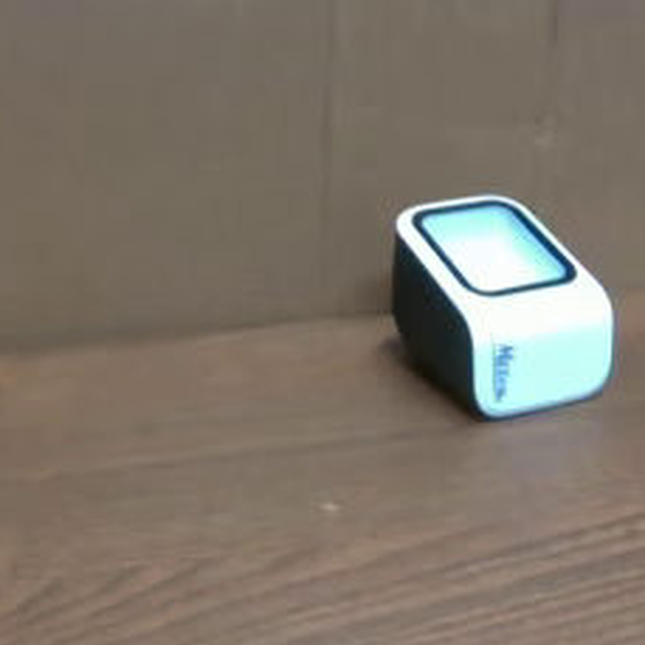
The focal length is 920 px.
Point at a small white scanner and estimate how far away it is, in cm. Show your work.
Position in the image: (499, 308)
Opposite edges: (398, 324), (597, 284)
Apparent span = √((597 - 398)² + (324 - 284)²) = 203 px
Physical span ≈ 11.2 cm
Depth = focal length · physical span / apparent span = 920 · 11.2 / 203 = 50.8 cm
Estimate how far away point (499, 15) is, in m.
0.566
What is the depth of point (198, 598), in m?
0.385
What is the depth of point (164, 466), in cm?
48.2
